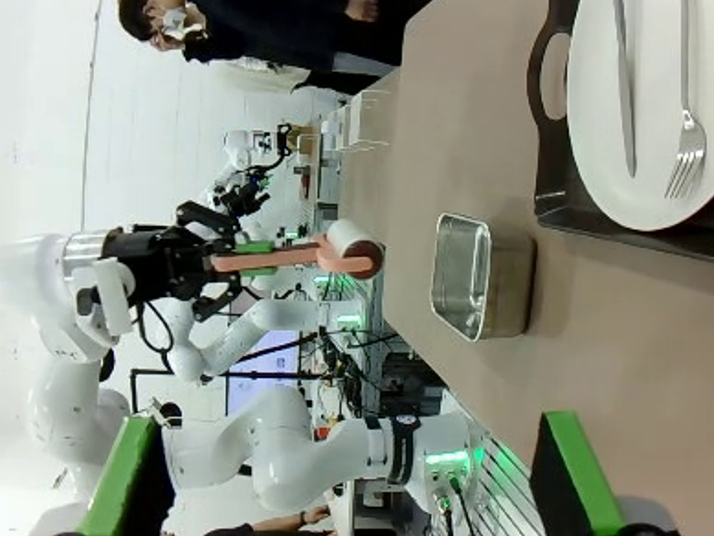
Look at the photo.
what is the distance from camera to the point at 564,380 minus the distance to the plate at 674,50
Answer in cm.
approximately 17.6 cm
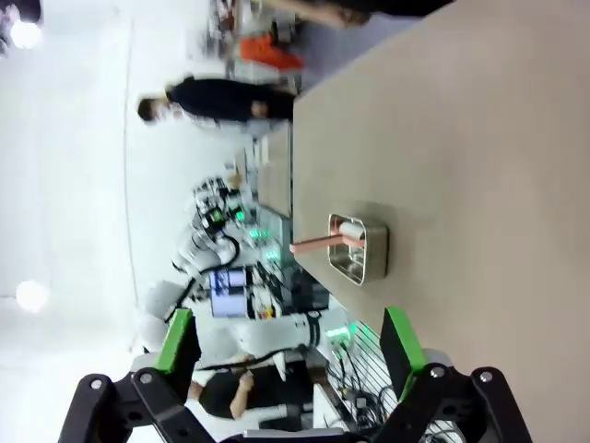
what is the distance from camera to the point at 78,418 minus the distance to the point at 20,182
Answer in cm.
approximately -326.4 cm
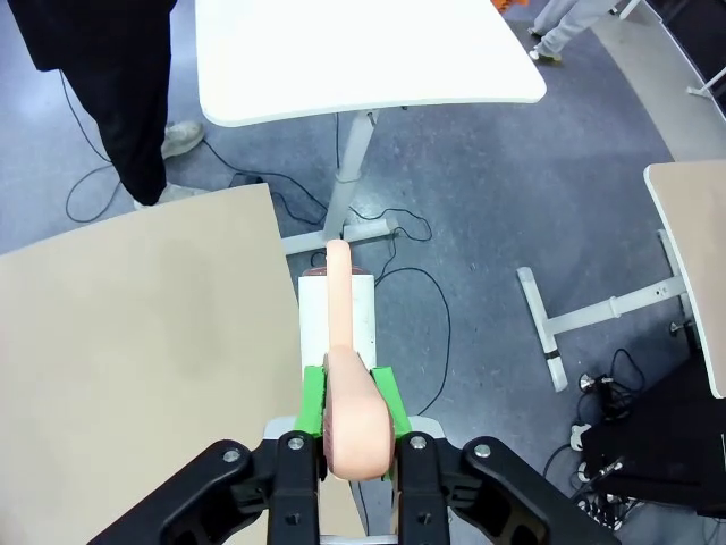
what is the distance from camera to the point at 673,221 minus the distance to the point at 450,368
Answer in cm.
approximately -63.8 cm
